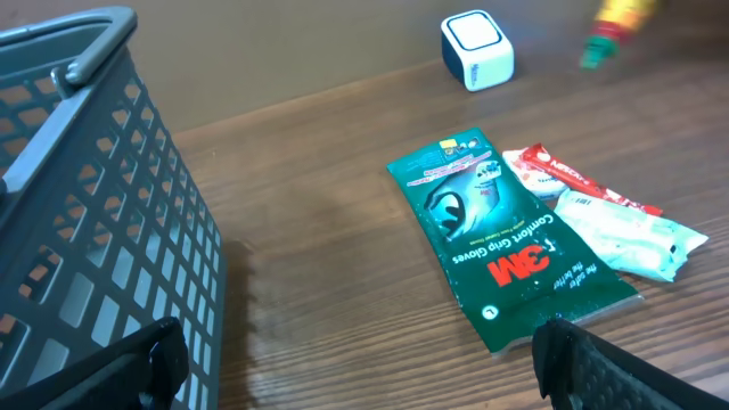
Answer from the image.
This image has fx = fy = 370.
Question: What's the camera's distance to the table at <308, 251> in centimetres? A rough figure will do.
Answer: ~45 cm

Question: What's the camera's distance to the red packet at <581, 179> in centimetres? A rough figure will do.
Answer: ~42 cm

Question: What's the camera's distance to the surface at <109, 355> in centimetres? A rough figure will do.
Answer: ~7 cm

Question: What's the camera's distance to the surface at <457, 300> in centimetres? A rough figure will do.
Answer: ~36 cm

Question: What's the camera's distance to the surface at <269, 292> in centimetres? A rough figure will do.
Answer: ~42 cm

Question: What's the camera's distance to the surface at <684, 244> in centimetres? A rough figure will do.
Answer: ~34 cm

